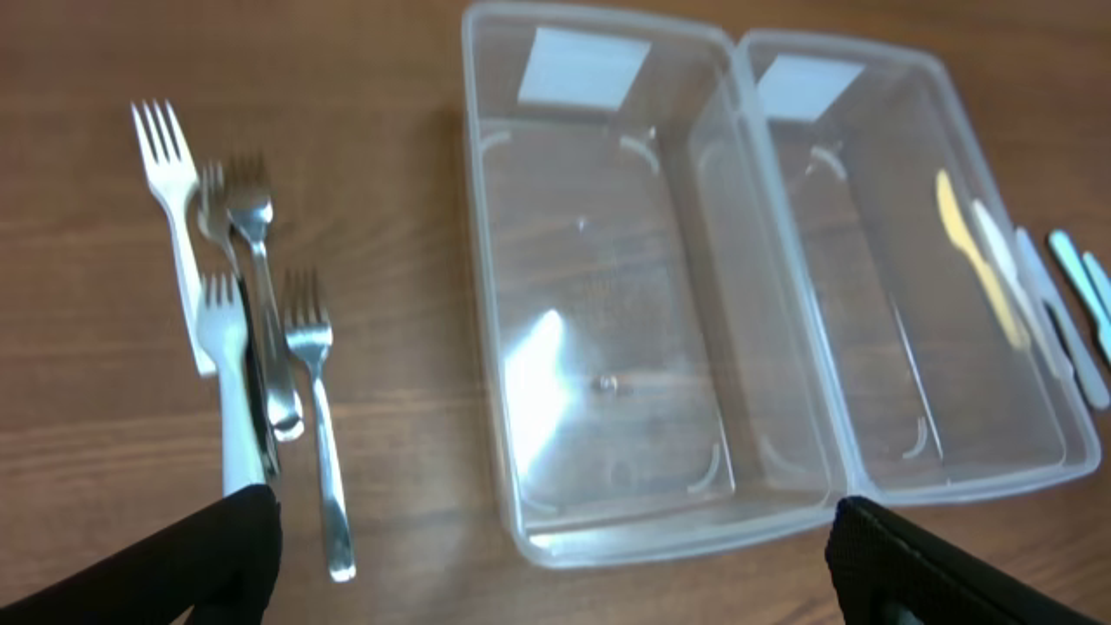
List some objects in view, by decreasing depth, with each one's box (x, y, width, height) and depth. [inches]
clear plastic bin: [463, 3, 636, 563], 16.8 in
yellow plastic knife: [936, 170, 93, 179], 16.8 in
white plastic knife: [972, 200, 101, 178], 15.4 in
silver metal fork: [220, 156, 84, 285], 13.8 in
white plastic fork: [132, 101, 83, 276], 13.7 in
silver metal fork: [198, 161, 81, 316], 13.5 in
silver metal fork: [285, 271, 71, 311], 13.1 in
white plastic fork: [196, 274, 70, 221], 12.6 in

